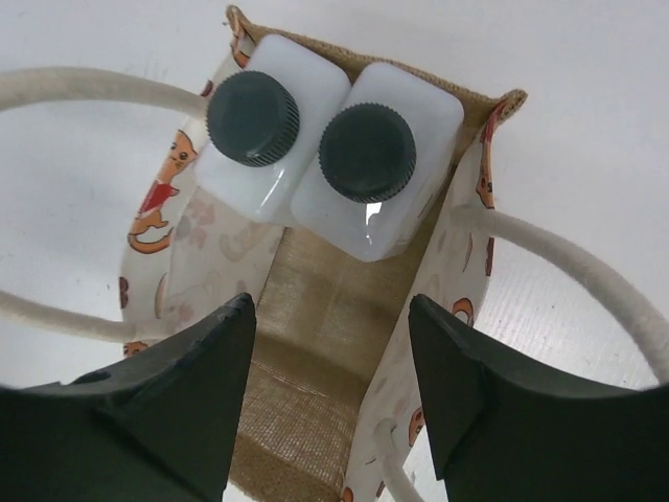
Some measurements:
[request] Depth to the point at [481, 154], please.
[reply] 17.2cm
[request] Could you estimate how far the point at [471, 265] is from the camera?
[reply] 17.7cm
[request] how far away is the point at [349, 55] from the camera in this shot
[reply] 17.2cm
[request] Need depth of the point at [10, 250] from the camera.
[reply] 40.7cm
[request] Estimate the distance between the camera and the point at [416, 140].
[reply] 15.7cm
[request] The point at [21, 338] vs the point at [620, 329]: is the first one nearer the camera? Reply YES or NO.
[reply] NO
